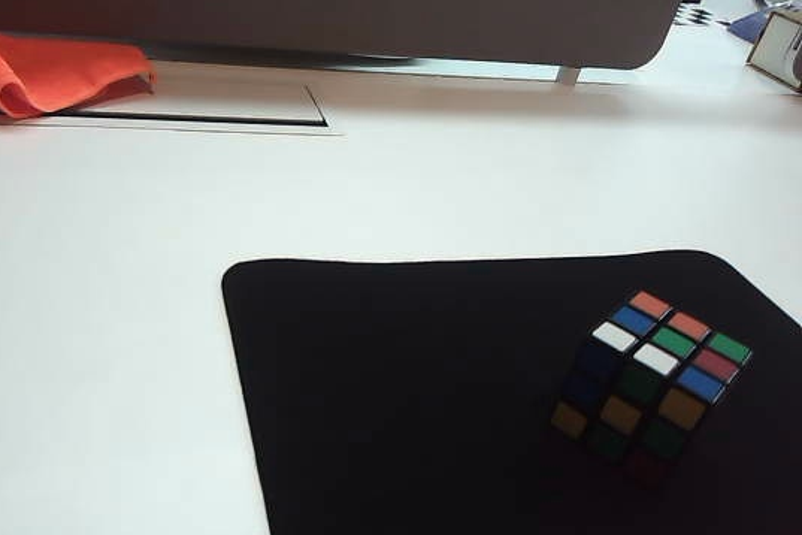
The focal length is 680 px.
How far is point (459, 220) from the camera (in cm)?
49.5
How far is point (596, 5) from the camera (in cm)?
71.4
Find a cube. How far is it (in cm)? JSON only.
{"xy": [650, 372], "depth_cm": 29.0}
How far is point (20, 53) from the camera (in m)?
0.58
